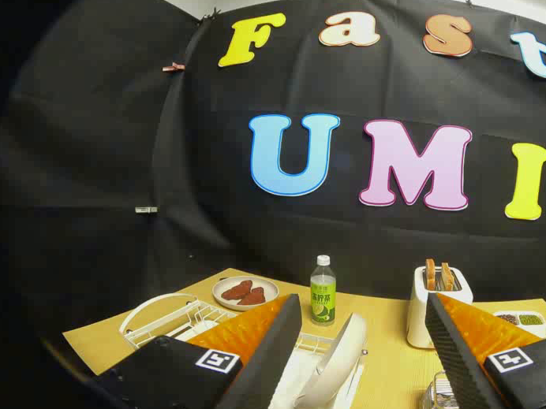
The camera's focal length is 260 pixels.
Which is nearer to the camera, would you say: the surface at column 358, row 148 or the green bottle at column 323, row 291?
The green bottle at column 323, row 291
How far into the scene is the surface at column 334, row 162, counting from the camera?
31.0 inches
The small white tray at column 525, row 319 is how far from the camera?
14.0 inches
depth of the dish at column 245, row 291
29.1 inches
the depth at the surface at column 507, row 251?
22.3 inches
